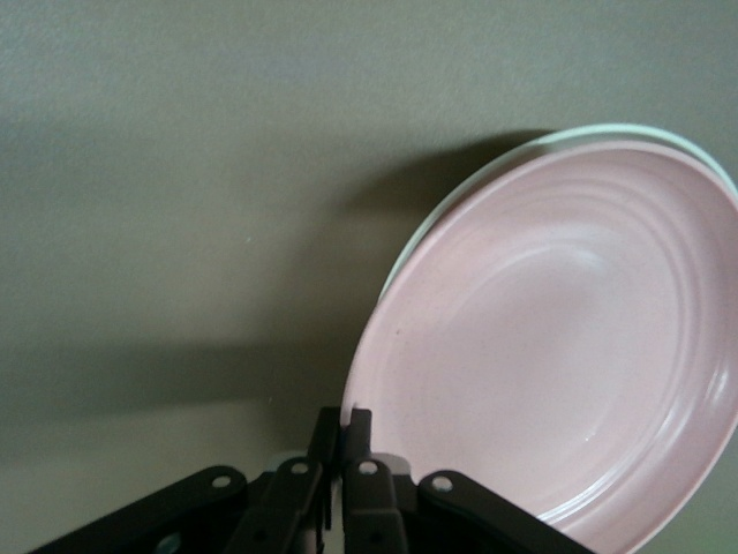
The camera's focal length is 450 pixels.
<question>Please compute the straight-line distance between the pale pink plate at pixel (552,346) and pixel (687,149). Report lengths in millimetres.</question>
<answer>111</answer>
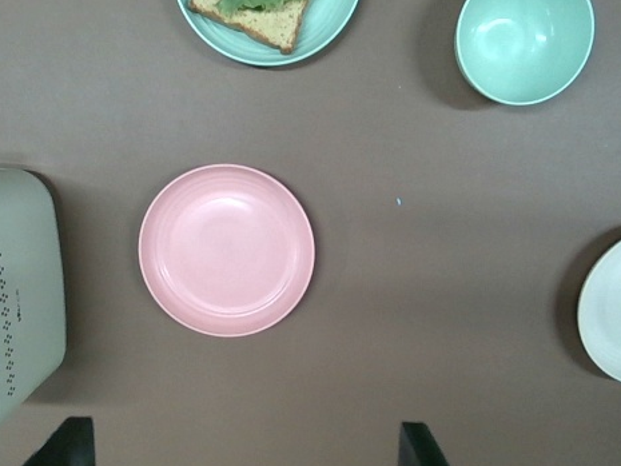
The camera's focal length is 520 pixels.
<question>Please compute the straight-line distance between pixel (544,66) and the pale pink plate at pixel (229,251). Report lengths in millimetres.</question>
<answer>394</answer>
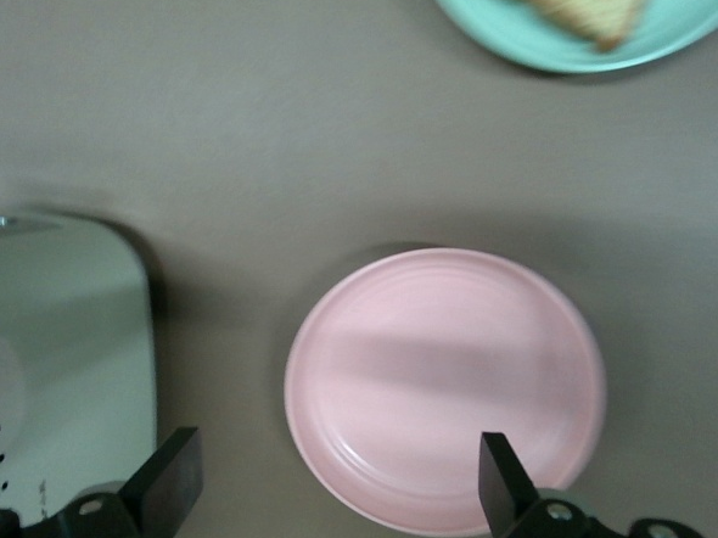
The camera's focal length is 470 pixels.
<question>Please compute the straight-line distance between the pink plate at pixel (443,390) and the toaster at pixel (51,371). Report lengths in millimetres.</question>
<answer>226</answer>
